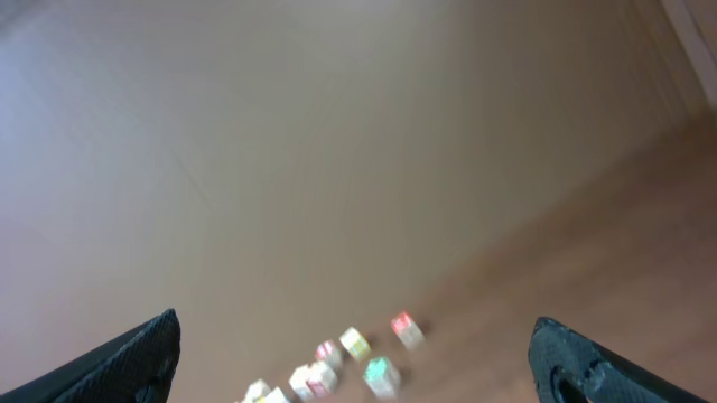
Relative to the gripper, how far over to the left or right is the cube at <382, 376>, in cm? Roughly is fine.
Right: 3 cm
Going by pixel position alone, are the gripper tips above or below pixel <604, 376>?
Above
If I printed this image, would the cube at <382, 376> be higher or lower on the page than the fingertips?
Lower
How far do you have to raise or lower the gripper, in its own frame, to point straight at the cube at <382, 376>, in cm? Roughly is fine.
Down: 31 cm
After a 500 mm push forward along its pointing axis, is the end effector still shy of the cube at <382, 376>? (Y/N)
N
